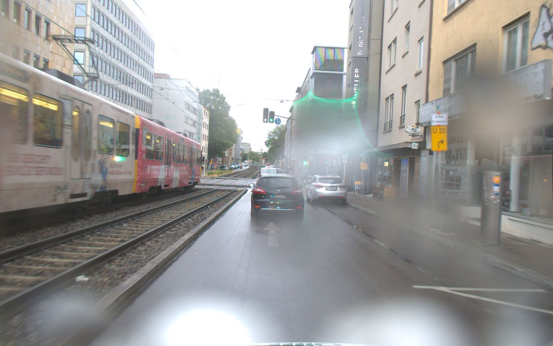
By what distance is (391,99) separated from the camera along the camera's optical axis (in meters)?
27.0

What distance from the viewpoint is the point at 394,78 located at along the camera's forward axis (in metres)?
25.9

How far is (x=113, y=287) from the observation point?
5.84 m

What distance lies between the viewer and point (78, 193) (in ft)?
41.4

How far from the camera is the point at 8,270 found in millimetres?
7017

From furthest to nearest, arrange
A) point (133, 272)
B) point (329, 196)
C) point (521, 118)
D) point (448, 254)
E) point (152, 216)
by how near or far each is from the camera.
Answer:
point (329, 196) → point (152, 216) → point (521, 118) → point (448, 254) → point (133, 272)

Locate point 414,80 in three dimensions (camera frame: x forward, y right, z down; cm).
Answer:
(2141, 614, -392)

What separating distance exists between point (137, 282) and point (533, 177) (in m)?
11.2

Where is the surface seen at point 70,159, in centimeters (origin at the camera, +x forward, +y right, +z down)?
(1195, -542, -28)

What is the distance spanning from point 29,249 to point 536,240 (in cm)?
1084

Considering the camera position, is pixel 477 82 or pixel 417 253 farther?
pixel 477 82

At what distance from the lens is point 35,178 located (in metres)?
10.2

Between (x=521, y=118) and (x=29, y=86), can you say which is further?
(x=521, y=118)

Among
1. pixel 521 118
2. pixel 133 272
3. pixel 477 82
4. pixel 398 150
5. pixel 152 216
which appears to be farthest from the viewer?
pixel 398 150

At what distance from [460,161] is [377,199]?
1126cm

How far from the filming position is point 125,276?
630 centimetres

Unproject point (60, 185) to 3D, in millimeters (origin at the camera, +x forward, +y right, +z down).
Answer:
(11407, -5421, 368)

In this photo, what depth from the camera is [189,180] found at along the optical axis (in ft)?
99.2

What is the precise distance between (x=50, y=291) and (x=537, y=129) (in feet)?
40.2

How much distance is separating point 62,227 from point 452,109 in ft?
38.9

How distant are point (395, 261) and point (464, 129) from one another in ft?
27.2

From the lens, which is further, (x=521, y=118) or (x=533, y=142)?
(x=533, y=142)

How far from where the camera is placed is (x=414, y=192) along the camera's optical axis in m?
21.4
